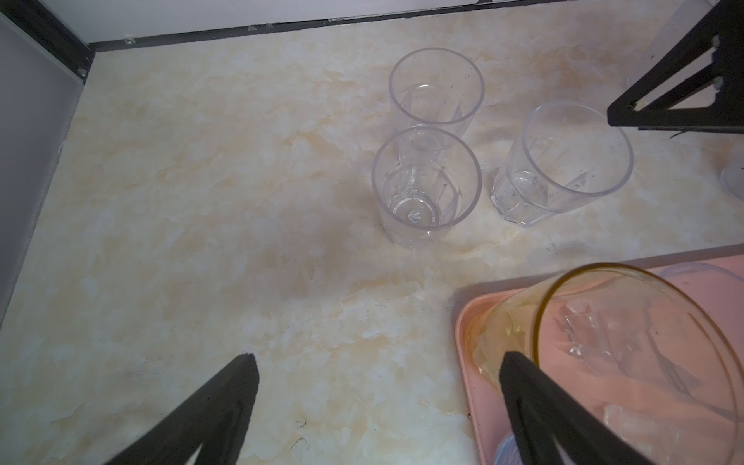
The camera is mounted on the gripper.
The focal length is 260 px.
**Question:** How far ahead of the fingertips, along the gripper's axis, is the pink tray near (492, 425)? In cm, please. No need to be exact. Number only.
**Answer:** 6

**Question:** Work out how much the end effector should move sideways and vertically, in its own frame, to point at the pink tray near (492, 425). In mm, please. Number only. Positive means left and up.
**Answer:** (-98, -150)

